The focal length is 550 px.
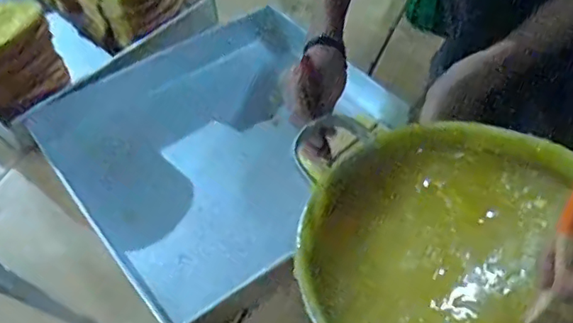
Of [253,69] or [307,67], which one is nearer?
[307,67]

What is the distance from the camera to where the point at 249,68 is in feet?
2.79

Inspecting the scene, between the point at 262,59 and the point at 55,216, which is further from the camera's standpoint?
the point at 262,59

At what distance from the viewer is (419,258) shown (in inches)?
18.96

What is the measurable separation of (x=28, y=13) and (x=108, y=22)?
14.2 cm

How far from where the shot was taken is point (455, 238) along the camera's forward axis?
1.620 feet

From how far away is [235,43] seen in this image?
2.801ft

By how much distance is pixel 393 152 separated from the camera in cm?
54.3

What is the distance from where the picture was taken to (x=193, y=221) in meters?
0.71

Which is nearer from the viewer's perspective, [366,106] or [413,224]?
[413,224]

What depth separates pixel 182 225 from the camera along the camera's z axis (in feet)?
2.34

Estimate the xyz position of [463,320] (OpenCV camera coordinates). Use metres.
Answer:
(0.142, 0.127, 0.438)

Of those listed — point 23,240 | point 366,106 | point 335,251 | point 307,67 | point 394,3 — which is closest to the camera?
point 335,251

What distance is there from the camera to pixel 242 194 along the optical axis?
75.4 cm

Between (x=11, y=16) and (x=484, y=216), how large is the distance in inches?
27.89

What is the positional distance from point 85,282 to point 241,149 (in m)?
0.27

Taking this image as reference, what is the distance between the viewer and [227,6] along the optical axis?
4.268ft

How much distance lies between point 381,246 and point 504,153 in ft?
0.53

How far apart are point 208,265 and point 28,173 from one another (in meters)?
0.34

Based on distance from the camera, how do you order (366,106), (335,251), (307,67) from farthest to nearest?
(366,106)
(307,67)
(335,251)

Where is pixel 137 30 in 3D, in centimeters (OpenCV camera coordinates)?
(-24.0, -21.2, 90.5)

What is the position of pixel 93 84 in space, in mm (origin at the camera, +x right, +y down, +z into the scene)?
(-284, -114, 828)

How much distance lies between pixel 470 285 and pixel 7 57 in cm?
71.9
